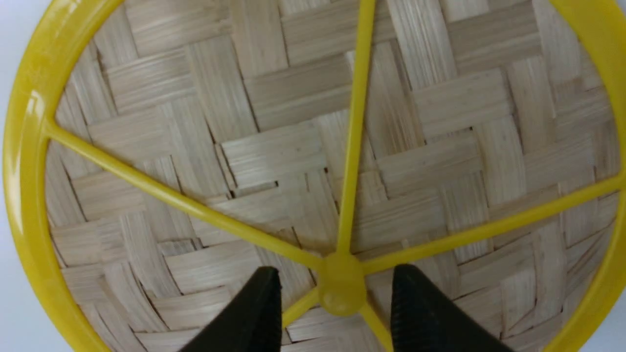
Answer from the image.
Input: In three-dimensional space, how far apart are the surface at (174, 72) and the surface at (76, 247)? No need to be exact.
Output: 3 in.
Input: Can you tell how far the surface at (344, 183) is from the camera? No need to be exact.
Output: 5 in.
Input: How far off is the surface at (588, 94) from whoever took this picture? No need to be exact.
Output: 5 in.
